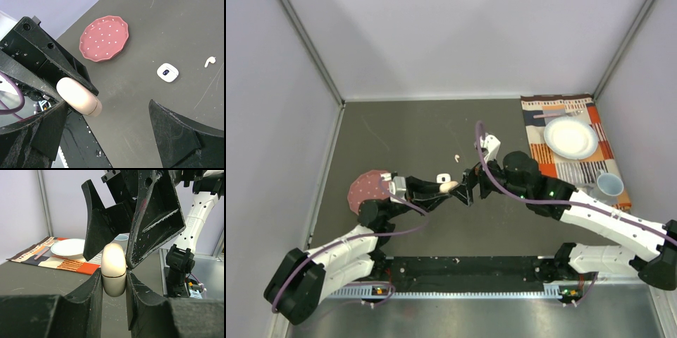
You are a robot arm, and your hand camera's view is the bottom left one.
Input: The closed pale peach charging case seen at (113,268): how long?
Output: 5.1 centimeters
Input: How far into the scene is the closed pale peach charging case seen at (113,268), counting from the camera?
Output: 11.7 centimeters
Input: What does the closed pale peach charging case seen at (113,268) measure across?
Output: 2.3 centimeters
